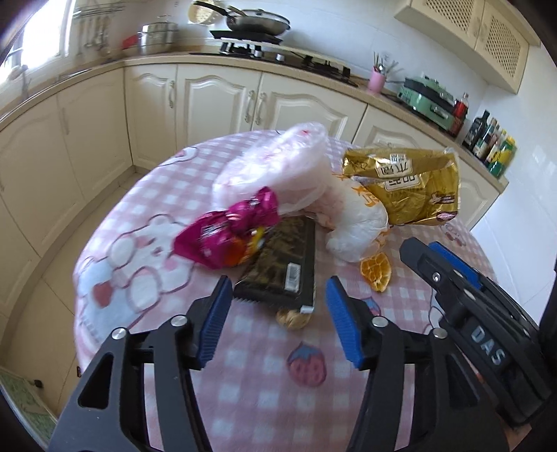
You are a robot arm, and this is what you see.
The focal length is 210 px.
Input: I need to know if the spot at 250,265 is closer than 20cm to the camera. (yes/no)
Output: yes
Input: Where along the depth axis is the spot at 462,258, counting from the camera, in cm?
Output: Roughly 23.6cm from the viewpoint.
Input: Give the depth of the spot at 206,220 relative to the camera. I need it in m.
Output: Roughly 0.140m.
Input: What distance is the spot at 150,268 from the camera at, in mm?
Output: Looks like 140mm.
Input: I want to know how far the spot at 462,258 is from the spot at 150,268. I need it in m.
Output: About 0.390m, straight-line.
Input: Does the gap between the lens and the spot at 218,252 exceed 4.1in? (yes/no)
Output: yes
